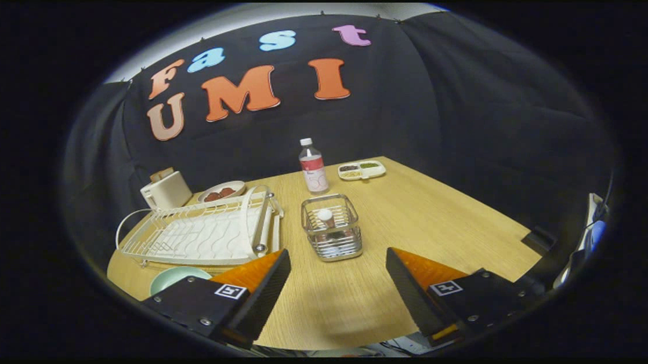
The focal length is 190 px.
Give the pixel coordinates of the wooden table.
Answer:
(419, 227)

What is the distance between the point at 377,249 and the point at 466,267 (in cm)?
14.7

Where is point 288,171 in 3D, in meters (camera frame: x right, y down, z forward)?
(-0.156, -0.054, 0.813)

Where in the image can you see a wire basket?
[331, 227]

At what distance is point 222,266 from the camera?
0.857ft

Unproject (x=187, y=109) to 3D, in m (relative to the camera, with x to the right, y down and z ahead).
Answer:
(-0.661, -0.405, 0.678)

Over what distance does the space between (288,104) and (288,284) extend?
733 millimetres

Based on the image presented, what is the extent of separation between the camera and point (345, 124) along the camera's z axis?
2.509 feet

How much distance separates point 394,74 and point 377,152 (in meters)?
0.435

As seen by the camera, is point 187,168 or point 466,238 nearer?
point 466,238

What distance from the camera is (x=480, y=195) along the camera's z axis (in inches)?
26.39

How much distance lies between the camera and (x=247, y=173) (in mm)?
804

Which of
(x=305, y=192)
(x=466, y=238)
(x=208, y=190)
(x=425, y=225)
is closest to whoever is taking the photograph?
(x=466, y=238)

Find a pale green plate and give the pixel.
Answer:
[172,279]

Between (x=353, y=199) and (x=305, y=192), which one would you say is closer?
(x=353, y=199)

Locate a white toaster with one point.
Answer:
[165,190]

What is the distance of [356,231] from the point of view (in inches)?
10.59

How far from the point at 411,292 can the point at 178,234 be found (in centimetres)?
56.6

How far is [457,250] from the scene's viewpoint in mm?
216

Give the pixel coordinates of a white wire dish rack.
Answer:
[204,233]

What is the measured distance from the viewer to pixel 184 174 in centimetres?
78.1

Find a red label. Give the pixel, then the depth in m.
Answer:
(313, 167), 0.484 m

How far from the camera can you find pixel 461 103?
0.622 meters
